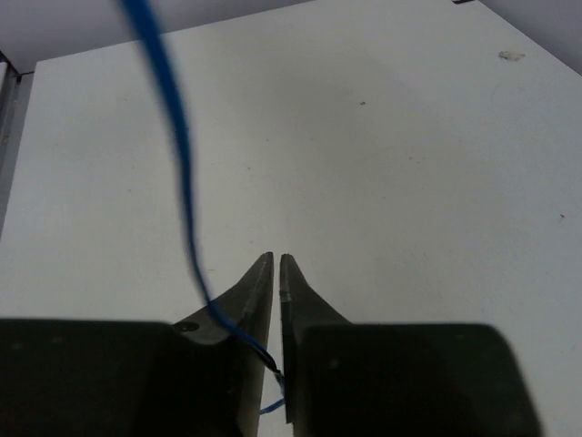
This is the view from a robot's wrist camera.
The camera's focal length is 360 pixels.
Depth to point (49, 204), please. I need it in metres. 0.391 metres
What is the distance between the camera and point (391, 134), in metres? 0.408 metres
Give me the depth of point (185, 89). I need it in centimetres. 49.4 centimetres
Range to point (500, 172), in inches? 14.3 inches
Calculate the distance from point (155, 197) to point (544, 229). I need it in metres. 0.383 metres
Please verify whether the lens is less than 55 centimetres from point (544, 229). Yep
